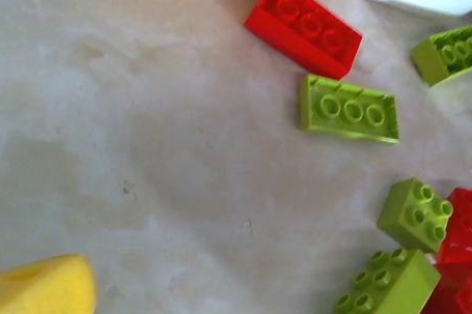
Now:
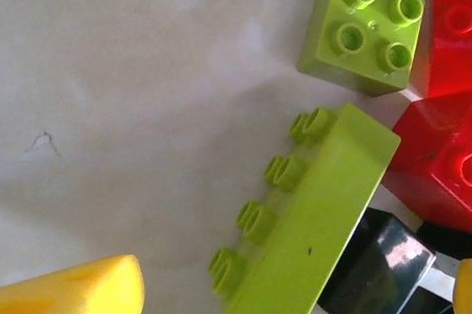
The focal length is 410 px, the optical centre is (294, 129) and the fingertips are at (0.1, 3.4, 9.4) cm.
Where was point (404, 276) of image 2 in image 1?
out of view
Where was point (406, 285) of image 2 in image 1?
out of view
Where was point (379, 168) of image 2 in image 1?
[429, 290]
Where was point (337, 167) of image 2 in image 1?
[410, 283]
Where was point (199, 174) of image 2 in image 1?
[316, 269]
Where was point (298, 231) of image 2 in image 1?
[387, 312]
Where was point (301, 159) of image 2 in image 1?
[391, 273]
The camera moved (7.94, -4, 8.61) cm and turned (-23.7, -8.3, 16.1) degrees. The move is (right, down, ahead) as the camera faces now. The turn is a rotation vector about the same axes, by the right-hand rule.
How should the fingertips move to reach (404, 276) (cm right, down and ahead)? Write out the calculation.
Match in image 1: out of view, so can't triangulate
Estimated depth: about 11.2 cm
Right of the camera = (x - centre x) * depth / focal length = (404 - 294) * 11.2 / 410 = 3.0 cm
Down from the camera = (y - centre y) * depth / focal length = (276 - 129) * 11.2 / 410 = 4.0 cm
Offset = (right, down, depth) - fingertips = (3.0, 4.0, 11.2) - (0.1, 3.4, 9.4) = (2.9, 0.6, 1.8) cm
Between the fingers? maybe
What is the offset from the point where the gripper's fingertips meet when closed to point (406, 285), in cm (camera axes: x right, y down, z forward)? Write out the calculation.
Match in image 1: out of view, so can't triangulate
Estimated depth: about 11.2 cm
Right of the camera = (x - centre x) * depth / focal length = (406 - 294) * 11.2 / 410 = 3.1 cm
Down from the camera = (y - centre y) * depth / focal length = (285 - 129) * 11.2 / 410 = 4.3 cm
Offset = (right, down, depth) - fingertips = (3.1, 4.3, 11.2) - (0.1, 3.4, 9.4) = (3.0, 0.9, 1.8) cm
Between the fingers? maybe
